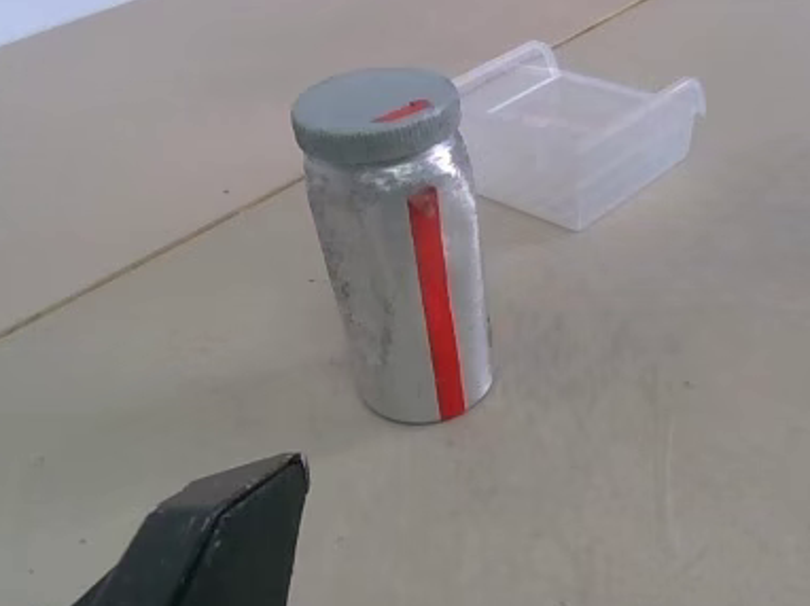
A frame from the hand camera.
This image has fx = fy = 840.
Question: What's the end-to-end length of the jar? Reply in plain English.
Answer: Maybe 116 millimeters.

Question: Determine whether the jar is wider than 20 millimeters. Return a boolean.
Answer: true

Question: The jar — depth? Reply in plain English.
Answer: The jar sits about 259 millimeters away.

